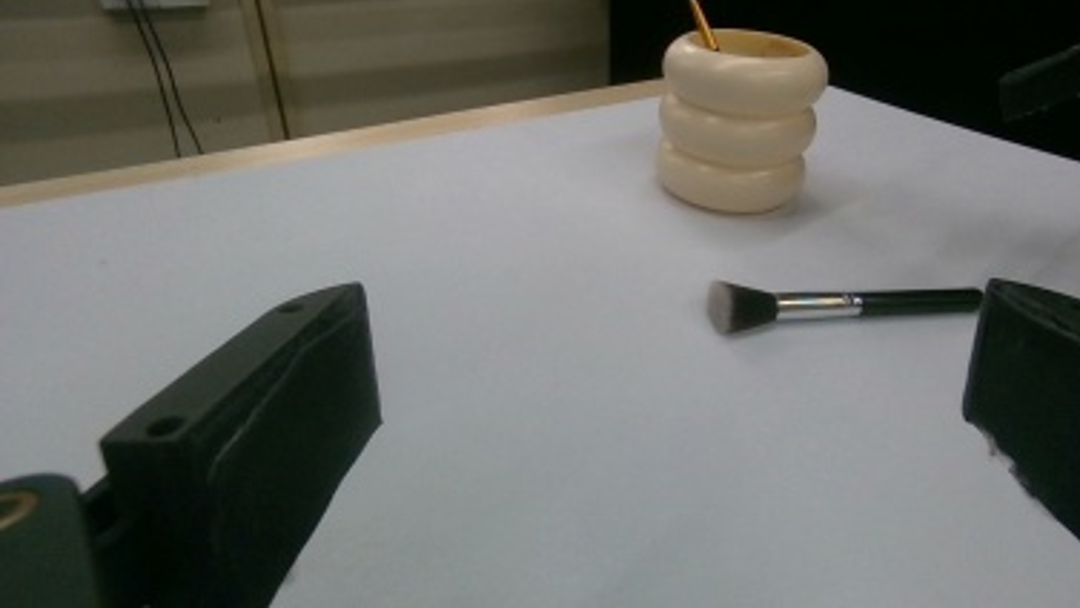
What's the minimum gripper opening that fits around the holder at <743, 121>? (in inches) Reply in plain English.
The width across the holder at <743, 121> works out to 3.9 in.
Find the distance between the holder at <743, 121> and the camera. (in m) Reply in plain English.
The distance from the camera to the holder at <743, 121> is 0.367 m.
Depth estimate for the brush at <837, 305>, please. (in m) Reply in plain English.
The brush at <837, 305> sits 0.303 m from the camera.
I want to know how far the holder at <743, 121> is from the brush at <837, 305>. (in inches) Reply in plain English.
A string stretched from the holder at <743, 121> to the brush at <837, 305> would measure 5.0 in.
